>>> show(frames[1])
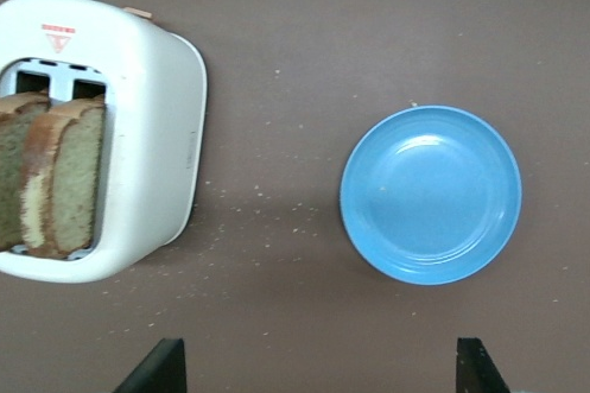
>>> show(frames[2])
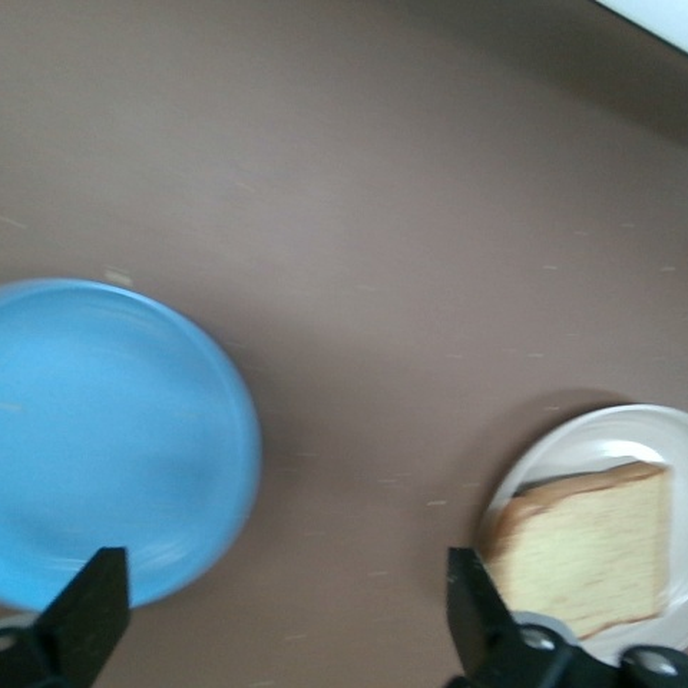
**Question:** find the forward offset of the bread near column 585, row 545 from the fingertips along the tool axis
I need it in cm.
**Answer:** about 19.4 centimetres

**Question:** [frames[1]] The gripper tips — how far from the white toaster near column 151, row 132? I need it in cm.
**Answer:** about 26.5 centimetres

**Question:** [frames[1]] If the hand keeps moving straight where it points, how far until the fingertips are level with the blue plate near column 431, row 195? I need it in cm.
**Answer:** about 35.8 centimetres

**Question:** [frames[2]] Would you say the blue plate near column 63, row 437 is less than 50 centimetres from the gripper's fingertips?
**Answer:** yes

